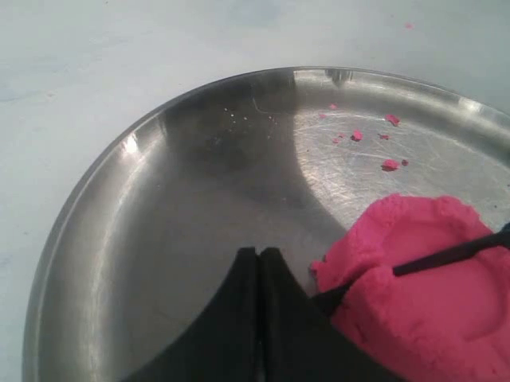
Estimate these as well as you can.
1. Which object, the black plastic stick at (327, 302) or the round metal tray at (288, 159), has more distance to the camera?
The round metal tray
